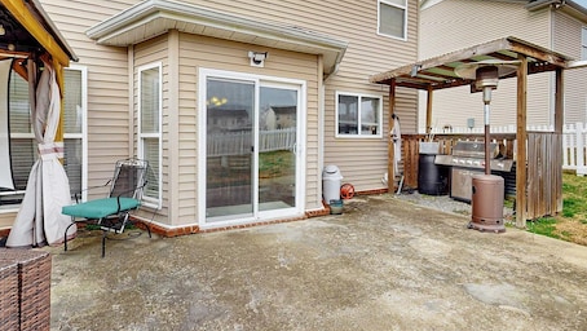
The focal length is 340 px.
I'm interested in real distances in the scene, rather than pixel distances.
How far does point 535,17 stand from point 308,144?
34.2ft

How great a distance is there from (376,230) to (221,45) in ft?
10.6

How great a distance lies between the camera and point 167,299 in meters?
2.88

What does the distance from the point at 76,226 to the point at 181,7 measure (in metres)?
3.15

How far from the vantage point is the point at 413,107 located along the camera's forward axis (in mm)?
8130

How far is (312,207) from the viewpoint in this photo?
217 inches

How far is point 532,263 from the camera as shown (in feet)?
11.3

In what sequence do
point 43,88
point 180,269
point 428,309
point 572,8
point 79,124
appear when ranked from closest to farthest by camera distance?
point 428,309
point 180,269
point 43,88
point 79,124
point 572,8

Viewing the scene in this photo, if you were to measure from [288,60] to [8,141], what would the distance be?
12.0ft

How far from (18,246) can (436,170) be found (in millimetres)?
6809

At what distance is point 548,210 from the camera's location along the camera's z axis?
203 inches

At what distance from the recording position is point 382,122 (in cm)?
757

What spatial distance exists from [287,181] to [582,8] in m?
12.3

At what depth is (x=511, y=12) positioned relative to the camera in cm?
1107

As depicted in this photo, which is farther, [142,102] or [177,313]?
[142,102]

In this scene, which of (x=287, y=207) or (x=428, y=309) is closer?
(x=428, y=309)

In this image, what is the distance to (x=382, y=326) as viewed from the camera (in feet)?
7.85

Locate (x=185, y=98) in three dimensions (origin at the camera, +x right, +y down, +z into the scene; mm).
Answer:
(-1348, -856, 4392)

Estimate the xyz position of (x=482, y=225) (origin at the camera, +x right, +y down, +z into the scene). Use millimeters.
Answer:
(2593, 810, 4568)

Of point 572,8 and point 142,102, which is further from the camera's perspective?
point 572,8

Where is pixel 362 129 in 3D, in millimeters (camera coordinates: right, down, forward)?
(1535, -795, 7378)

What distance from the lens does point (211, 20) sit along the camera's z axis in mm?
4057

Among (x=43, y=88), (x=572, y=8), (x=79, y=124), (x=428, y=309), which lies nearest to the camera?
(x=428, y=309)
